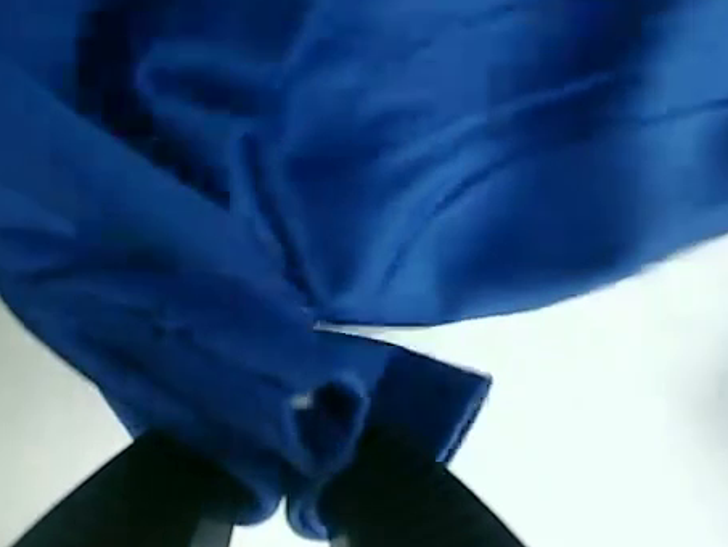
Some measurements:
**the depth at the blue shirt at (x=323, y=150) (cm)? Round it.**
15 centimeters.

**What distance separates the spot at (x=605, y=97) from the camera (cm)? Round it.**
15 centimeters.

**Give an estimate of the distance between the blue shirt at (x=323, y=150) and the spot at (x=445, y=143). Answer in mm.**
25 millimeters.

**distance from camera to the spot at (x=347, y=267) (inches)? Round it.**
6 inches.

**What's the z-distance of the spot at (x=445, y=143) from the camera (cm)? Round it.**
15 centimeters.

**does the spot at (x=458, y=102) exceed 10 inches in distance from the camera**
No.

